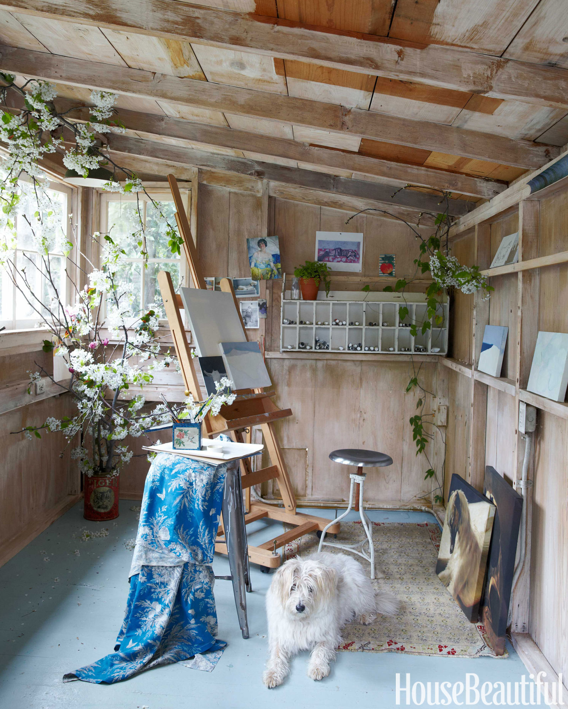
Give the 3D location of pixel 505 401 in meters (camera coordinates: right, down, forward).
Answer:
(1.16, 0.25, 2.75)

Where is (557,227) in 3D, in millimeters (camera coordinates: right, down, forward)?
(1134, -527, 2180)

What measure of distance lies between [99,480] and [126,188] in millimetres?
1981

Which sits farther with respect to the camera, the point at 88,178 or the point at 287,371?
the point at 287,371

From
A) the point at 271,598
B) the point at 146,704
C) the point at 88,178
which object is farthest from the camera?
the point at 88,178

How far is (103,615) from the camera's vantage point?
2.54 m

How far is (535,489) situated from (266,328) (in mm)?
2237

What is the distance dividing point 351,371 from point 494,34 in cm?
267

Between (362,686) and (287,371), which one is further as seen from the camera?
(287,371)

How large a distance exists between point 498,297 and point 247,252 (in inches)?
73.9

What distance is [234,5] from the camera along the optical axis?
1743 millimetres

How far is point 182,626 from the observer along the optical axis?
2305mm

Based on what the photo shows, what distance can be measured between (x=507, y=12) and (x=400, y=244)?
2.53 m

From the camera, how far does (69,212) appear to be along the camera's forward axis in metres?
3.86

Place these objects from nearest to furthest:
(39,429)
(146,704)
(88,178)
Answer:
1. (146,704)
2. (88,178)
3. (39,429)

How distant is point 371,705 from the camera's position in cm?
202

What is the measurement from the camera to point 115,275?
396 cm

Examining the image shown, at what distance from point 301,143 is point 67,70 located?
4.12 ft

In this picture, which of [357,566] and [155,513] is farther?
[357,566]

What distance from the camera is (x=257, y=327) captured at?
400 centimetres

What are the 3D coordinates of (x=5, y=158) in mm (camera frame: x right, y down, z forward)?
(-1414, -994, 2666)

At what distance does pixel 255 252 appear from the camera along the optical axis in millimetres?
3920

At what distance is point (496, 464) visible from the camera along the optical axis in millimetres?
2873
